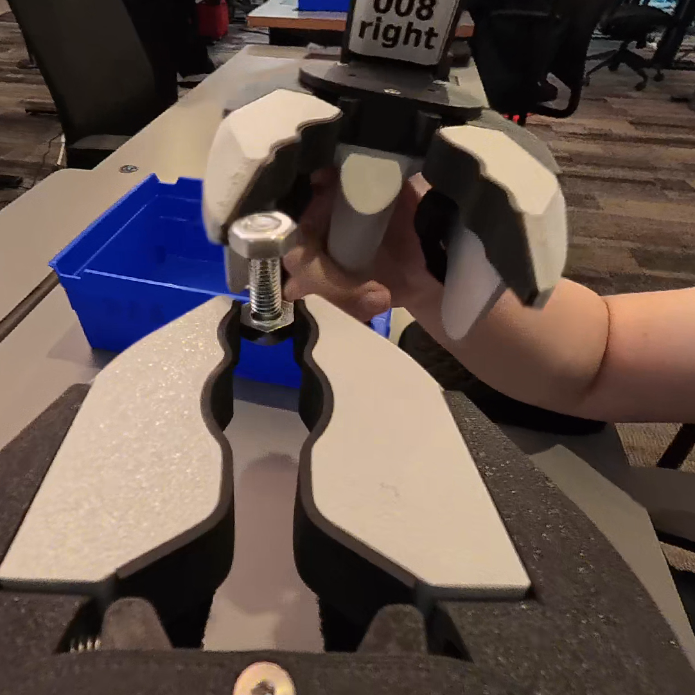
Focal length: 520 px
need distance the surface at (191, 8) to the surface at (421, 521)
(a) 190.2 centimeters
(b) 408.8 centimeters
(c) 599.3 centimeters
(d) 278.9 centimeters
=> (d) 278.9 centimeters
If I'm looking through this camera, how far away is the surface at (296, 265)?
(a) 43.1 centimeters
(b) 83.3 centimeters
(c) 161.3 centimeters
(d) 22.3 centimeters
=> (d) 22.3 centimeters
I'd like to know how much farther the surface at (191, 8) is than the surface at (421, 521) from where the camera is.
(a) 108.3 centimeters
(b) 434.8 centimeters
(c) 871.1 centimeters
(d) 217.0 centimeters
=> (d) 217.0 centimeters
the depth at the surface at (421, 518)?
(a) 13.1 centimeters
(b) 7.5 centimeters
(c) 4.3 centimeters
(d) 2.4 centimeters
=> (b) 7.5 centimeters
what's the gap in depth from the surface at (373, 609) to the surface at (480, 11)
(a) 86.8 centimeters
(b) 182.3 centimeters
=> (b) 182.3 centimeters
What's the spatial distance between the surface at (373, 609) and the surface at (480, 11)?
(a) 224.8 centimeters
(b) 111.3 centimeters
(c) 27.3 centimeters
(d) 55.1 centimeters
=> (a) 224.8 centimeters
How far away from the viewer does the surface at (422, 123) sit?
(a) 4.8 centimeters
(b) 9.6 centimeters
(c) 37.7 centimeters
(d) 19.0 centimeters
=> (d) 19.0 centimeters
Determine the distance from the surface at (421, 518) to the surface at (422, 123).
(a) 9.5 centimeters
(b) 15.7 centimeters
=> (b) 15.7 centimeters
